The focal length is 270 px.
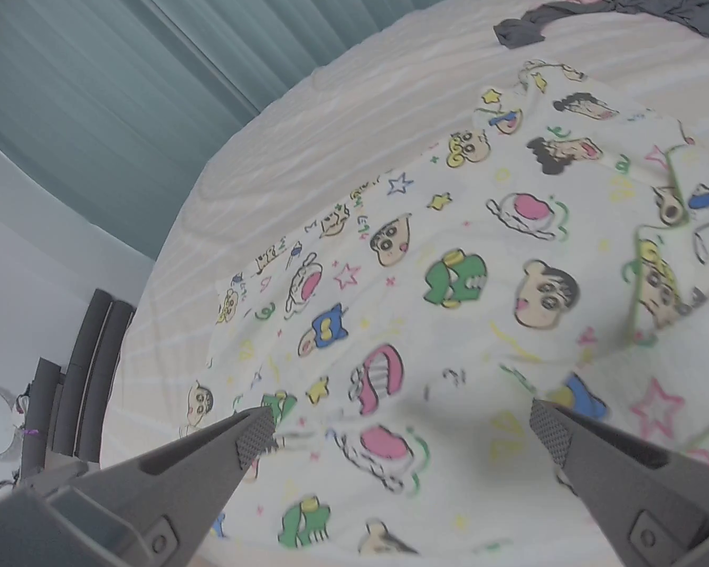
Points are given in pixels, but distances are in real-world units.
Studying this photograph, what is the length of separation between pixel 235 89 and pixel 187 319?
1.35 m

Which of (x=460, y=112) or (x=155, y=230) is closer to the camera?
(x=460, y=112)

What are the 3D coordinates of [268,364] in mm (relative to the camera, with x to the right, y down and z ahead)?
(-84, 78, 258)

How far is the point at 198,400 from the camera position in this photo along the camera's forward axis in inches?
11.03

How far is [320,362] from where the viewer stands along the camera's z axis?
0.22 m

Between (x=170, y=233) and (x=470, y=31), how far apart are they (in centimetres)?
116.7

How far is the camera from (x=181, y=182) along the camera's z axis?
1634 millimetres

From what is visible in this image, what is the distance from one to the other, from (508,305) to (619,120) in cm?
18.5

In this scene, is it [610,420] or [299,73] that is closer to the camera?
[610,420]

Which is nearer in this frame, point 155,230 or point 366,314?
point 366,314

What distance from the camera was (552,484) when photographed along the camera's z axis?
88 millimetres

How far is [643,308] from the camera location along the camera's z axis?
9.0 cm

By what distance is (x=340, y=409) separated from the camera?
18.3cm

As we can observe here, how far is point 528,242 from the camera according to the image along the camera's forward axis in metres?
0.16

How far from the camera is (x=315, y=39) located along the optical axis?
1043mm

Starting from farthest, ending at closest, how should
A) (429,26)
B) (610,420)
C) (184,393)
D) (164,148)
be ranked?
(164,148) > (429,26) > (184,393) > (610,420)

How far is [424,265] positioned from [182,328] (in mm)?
453

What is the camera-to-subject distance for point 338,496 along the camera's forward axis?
0.14 metres

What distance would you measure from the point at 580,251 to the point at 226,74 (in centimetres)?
166.6

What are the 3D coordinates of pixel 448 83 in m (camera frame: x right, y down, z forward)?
(0.127, -0.289, 0.321)

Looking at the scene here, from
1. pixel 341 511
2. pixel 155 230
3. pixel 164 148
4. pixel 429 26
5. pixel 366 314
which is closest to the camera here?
pixel 341 511

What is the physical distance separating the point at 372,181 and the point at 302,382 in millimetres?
211

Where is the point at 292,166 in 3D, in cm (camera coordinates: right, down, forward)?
(-12.0, -21.4, 48.4)
